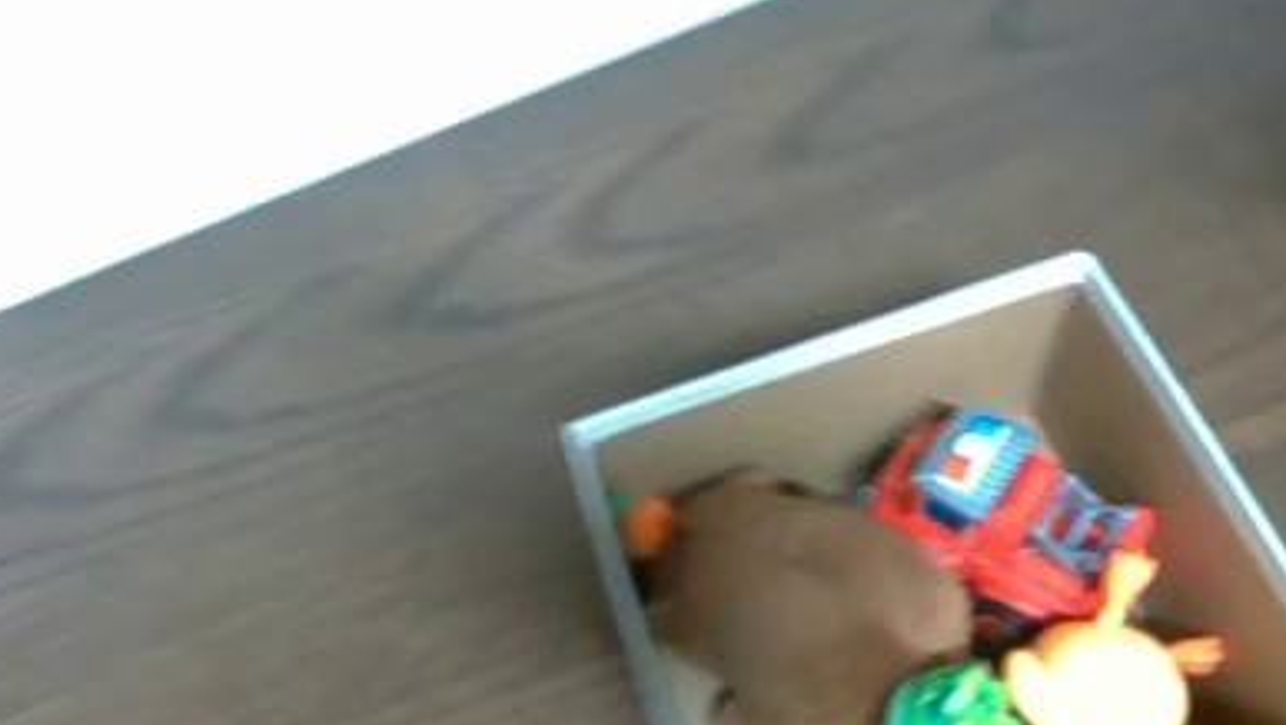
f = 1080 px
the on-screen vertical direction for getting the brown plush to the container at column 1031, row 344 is up
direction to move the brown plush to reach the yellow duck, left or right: right
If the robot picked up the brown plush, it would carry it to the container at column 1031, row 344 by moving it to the right in the frame.
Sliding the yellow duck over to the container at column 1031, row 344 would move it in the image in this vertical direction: up.
